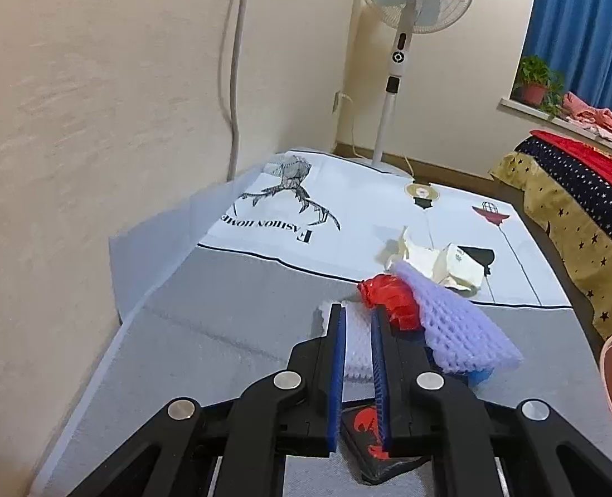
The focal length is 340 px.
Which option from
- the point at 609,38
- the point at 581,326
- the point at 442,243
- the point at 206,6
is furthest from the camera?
the point at 609,38

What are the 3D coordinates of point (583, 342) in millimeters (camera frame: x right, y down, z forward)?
(312, 117, 289)

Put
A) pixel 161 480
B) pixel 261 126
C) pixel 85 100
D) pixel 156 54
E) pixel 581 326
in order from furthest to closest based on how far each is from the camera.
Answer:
pixel 261 126 → pixel 581 326 → pixel 156 54 → pixel 85 100 → pixel 161 480

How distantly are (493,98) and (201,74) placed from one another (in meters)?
1.51

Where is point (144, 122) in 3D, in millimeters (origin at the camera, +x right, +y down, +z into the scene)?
(-131, -95, 237)

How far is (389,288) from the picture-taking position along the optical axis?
300 millimetres

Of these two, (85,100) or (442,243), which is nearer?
(85,100)

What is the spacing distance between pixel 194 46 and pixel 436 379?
31.4 cm

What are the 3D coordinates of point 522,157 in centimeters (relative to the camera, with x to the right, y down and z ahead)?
(73.1, -30.9, 97.3)

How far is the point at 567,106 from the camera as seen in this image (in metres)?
1.43

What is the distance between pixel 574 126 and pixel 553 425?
188.7 cm

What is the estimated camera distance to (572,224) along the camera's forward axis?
638 mm

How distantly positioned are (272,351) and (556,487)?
0.25m

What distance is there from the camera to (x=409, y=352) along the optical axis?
92 millimetres

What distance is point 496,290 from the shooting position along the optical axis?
371 millimetres

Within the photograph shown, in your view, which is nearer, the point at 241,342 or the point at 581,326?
the point at 241,342

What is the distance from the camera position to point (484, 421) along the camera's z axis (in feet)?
0.20

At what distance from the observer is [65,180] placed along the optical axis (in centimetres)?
17.1

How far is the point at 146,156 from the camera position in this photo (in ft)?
0.83

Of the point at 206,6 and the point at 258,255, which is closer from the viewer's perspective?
the point at 206,6

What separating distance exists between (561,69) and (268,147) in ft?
7.24

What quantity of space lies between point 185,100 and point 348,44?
1140 mm

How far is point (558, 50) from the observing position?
1.50 metres
